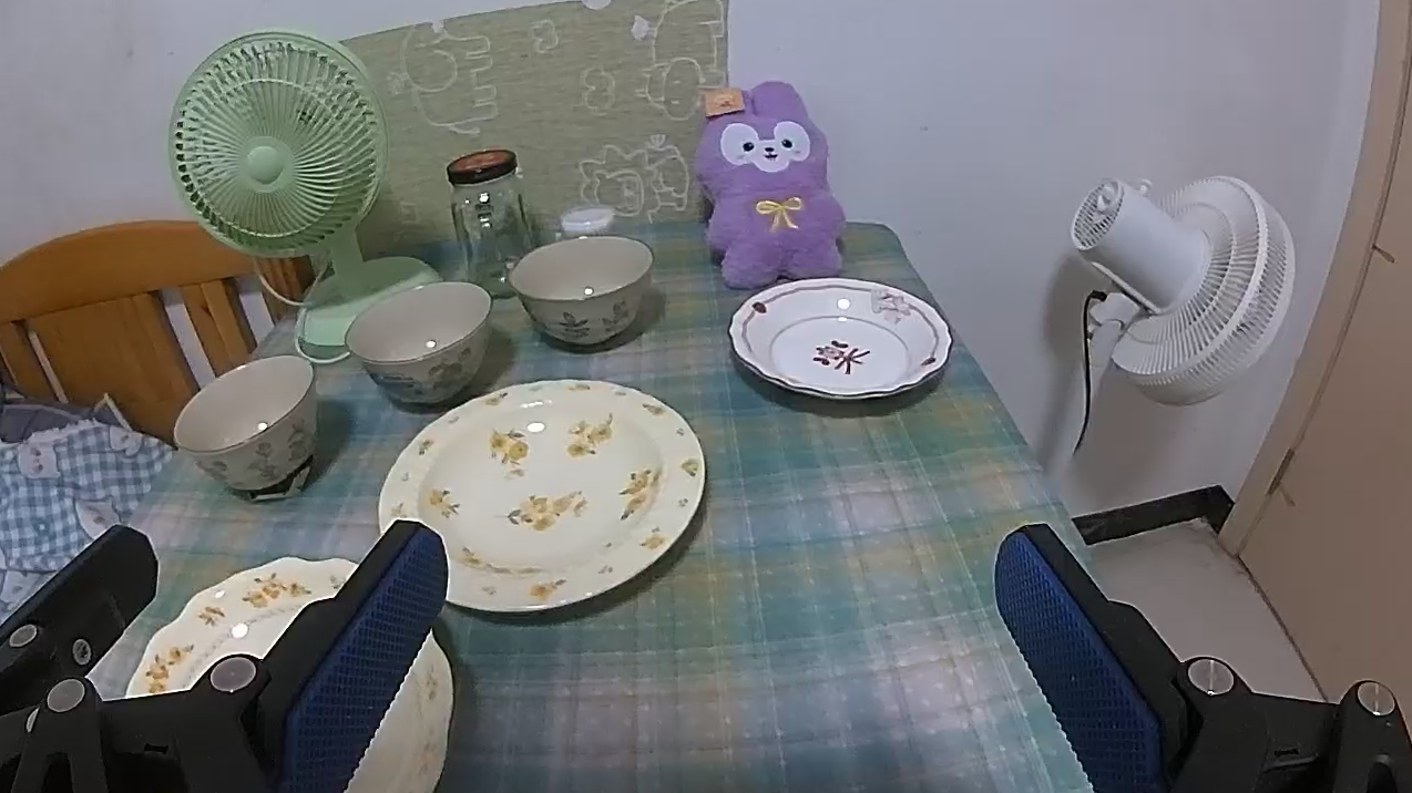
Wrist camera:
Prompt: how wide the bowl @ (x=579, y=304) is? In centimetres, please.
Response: 10.3

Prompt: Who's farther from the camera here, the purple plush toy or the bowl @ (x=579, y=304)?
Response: purple plush toy

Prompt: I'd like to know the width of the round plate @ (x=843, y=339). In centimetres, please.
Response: 17.1

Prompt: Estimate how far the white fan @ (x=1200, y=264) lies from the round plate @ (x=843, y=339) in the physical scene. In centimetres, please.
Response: 44.6

